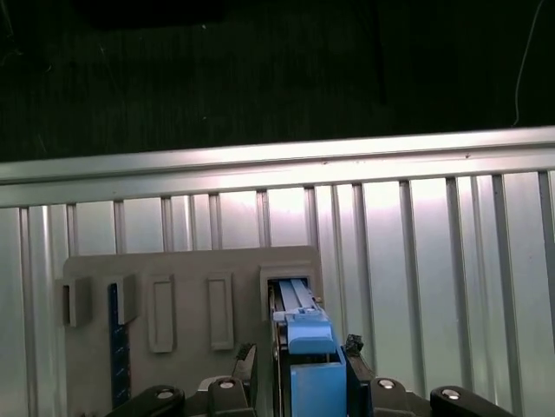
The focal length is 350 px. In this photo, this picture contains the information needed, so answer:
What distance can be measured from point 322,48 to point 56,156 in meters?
0.913

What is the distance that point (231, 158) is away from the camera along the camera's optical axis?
28.3 centimetres

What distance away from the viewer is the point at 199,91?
108.7cm

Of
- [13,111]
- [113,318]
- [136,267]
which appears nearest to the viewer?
[113,318]

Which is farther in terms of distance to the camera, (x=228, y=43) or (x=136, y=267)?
(x=228, y=43)

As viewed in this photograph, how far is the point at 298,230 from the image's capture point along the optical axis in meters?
0.284

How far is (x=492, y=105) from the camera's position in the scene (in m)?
1.101

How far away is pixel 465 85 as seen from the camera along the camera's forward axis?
1.100m

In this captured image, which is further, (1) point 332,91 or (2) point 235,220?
(1) point 332,91

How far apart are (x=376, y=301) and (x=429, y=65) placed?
106.6cm

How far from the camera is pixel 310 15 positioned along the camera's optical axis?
110.1 cm

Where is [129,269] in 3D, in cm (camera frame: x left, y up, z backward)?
(11.6, -4.5, -27.2)

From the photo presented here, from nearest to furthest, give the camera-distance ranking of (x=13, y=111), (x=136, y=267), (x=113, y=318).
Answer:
(x=113, y=318) → (x=136, y=267) → (x=13, y=111)

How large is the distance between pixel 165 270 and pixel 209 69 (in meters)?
0.967

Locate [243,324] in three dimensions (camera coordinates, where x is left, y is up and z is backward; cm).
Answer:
(2.6, -8.8, -27.1)

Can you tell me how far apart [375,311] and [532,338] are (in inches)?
5.25

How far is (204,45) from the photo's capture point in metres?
1.094

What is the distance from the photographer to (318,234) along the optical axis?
0.284m

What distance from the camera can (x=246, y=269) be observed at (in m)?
0.274

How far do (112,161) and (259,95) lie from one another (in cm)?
87.3

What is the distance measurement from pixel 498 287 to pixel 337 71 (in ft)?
3.146

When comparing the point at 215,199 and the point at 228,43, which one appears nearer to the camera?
the point at 215,199

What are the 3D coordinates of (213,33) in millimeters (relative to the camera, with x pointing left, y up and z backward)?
(201, 577, -1096)
